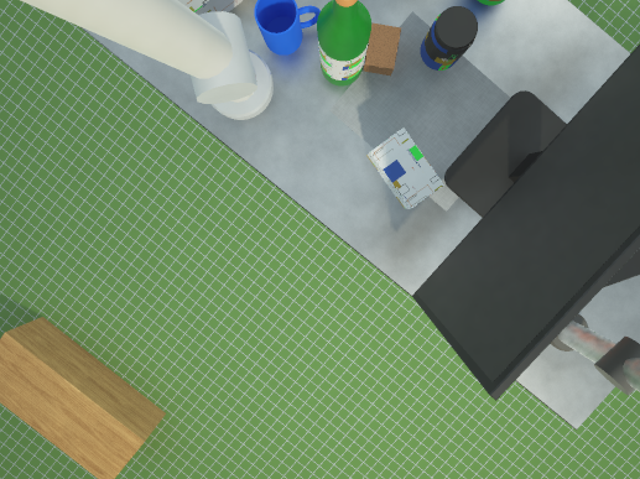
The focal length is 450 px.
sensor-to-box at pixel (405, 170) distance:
746mm
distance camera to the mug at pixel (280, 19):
792mm
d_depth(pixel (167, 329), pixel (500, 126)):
973mm
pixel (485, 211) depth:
808mm
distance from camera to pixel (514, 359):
379mm
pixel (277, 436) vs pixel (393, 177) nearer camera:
pixel (393, 177)
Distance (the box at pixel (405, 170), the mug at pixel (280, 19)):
353mm
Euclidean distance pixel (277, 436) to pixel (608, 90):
1626mm
